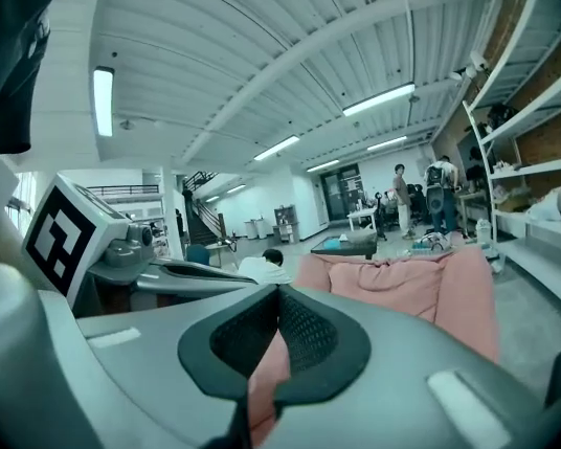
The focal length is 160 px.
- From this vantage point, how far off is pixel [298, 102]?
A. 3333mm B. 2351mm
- B.
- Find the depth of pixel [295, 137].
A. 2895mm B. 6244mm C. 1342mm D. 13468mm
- A.
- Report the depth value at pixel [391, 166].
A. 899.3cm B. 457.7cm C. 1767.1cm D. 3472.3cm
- B.
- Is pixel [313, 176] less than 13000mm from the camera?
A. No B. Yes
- B.
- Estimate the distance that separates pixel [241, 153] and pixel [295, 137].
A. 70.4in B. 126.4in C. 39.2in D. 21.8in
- A.
